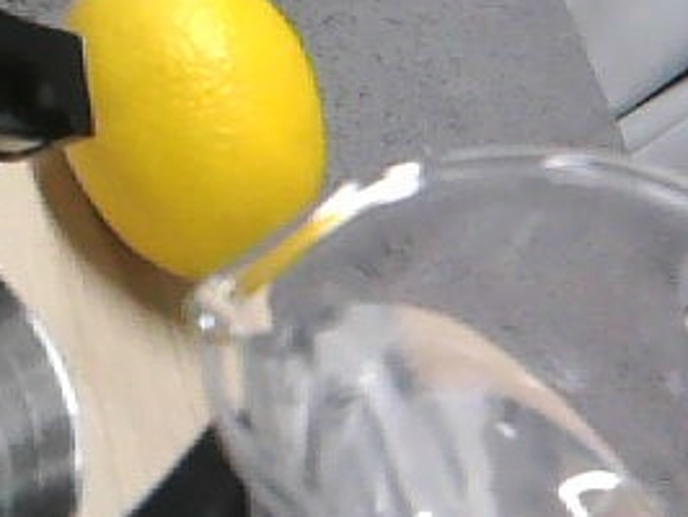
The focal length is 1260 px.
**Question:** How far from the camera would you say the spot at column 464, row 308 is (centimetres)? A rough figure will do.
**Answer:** Roughly 11 cm

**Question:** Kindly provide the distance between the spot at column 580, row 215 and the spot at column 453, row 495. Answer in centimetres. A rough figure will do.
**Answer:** Roughly 3 cm

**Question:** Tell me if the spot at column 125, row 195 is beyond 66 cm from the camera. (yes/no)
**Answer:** No

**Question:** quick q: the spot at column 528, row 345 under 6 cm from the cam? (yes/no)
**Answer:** No

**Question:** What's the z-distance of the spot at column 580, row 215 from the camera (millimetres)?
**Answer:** Roughly 110 mm

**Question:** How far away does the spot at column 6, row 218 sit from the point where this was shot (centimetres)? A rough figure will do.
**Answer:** Roughly 32 cm

